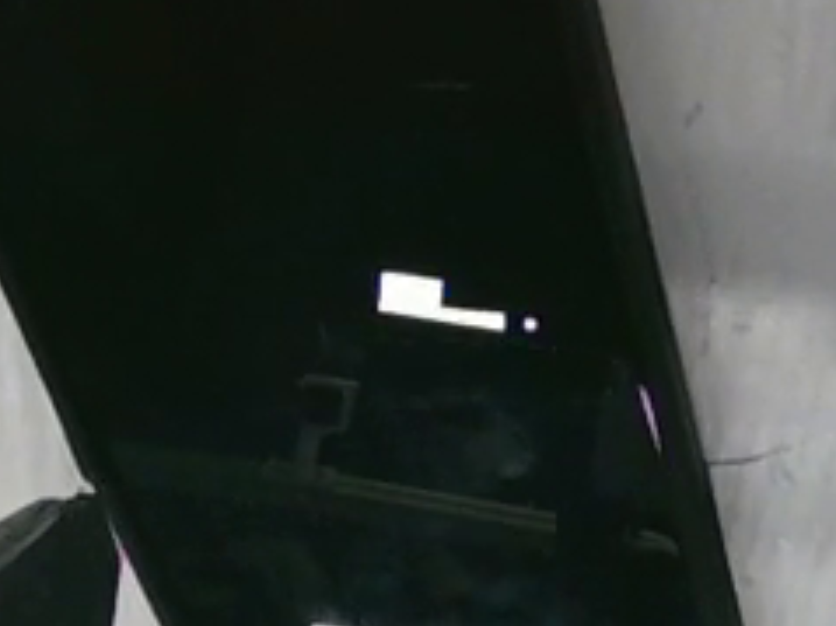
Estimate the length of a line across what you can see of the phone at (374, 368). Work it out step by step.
Real size: about 7.8 cm
Edge pixels: (73, 444), (664, 296)
Size in pixels = sqrt((664 - 73)^2 + (444 - 296)^2) = 609 px
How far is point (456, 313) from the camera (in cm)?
16.0
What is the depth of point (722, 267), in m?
0.161
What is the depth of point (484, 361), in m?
0.163
